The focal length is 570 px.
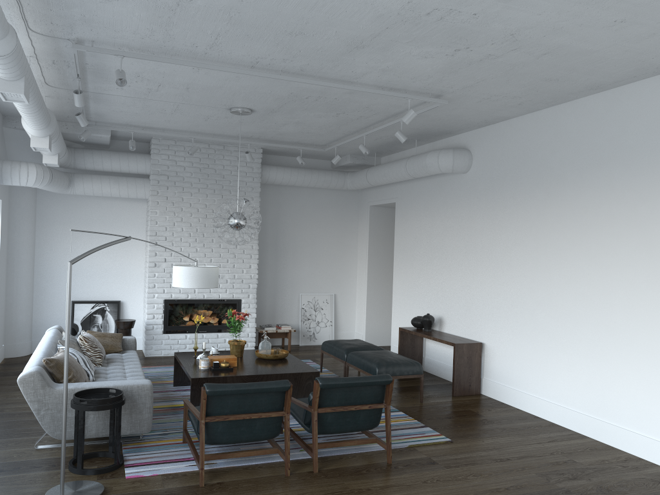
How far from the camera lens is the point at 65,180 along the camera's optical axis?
310 inches

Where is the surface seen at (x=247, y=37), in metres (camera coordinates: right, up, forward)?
(-0.61, 1.56, 4.24)

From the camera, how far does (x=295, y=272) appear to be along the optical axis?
9831 mm

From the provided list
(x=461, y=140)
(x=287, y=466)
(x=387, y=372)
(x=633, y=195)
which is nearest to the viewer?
(x=287, y=466)

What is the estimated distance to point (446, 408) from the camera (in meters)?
6.13

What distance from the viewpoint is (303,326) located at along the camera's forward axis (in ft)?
32.2

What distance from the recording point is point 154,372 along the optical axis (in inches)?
288

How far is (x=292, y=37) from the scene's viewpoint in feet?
13.9

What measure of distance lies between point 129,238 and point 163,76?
185 centimetres

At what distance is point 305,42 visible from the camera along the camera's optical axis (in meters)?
4.32

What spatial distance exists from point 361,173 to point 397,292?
200 cm

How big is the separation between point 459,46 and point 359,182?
506 centimetres

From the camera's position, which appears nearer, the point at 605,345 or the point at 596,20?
the point at 596,20

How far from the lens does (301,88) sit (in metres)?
5.57

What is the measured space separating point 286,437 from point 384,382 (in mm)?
861

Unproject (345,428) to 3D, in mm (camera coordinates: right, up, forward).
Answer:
(124, -1424, 4502)

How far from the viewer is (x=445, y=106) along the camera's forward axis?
19.9 ft

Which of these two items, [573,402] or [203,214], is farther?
[203,214]

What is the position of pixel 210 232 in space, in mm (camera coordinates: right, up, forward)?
(-1821, 221, 8707)

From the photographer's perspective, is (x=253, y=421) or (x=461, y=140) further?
(x=461, y=140)

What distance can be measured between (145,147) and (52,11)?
16.8 feet

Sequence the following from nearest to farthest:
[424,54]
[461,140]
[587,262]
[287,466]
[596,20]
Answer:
[596,20], [287,466], [424,54], [587,262], [461,140]

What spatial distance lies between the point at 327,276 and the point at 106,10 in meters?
6.71
